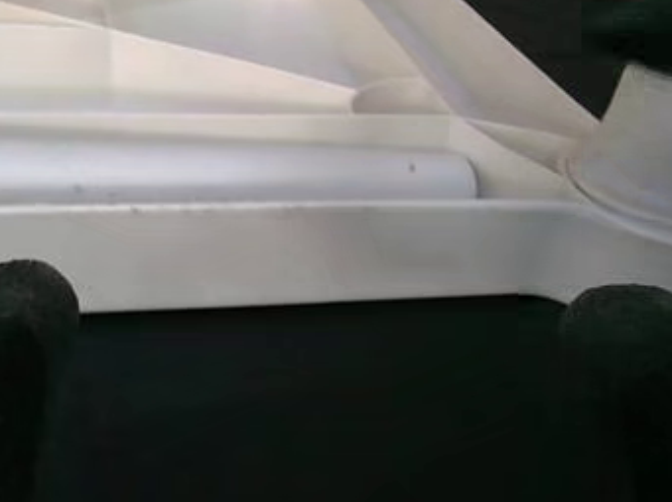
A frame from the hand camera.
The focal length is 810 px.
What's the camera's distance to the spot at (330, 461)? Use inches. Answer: The spot at (330, 461) sits about 8.1 inches away.
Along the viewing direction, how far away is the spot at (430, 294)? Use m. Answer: Roughly 0.254 meters.
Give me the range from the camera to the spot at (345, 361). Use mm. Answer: Depth: 232 millimeters.
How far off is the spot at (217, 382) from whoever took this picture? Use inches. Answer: 8.5 inches, roughly.
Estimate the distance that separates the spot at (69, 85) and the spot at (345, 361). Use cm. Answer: They're about 13.4 centimeters apart.
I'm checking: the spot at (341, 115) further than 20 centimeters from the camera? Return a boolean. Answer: True
